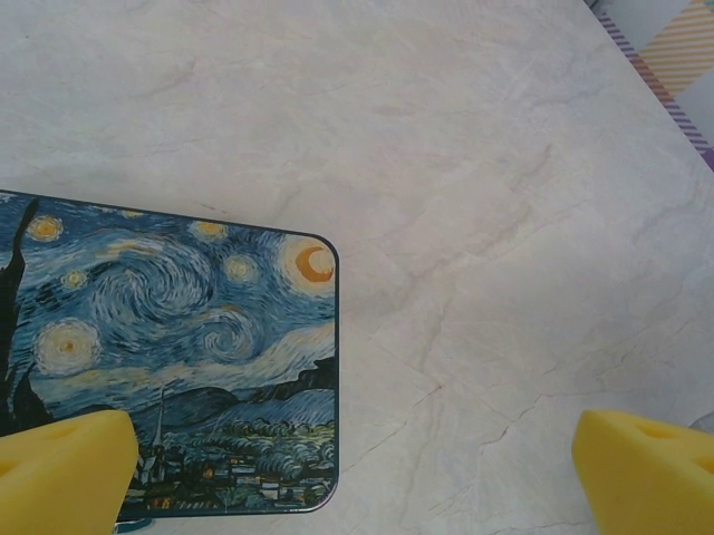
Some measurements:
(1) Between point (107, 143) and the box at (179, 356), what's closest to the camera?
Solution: the box at (179, 356)
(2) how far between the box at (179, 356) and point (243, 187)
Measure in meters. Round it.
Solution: 0.16 m
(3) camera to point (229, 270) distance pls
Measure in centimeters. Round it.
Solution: 21 cm
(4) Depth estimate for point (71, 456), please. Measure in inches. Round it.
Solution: 3 in
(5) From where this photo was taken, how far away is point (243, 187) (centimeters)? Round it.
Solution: 32 cm
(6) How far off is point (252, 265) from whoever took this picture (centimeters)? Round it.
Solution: 21 cm
